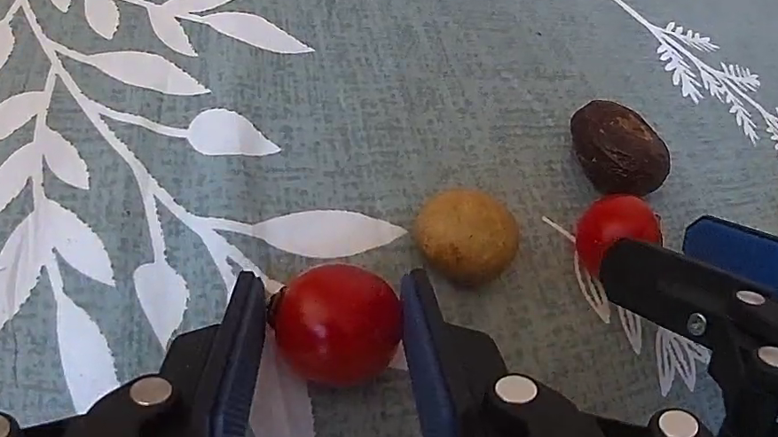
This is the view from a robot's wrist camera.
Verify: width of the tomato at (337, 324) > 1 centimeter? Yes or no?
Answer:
yes
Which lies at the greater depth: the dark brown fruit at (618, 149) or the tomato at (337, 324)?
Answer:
the dark brown fruit
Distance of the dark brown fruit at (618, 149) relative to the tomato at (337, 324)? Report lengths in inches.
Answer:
4.5 inches
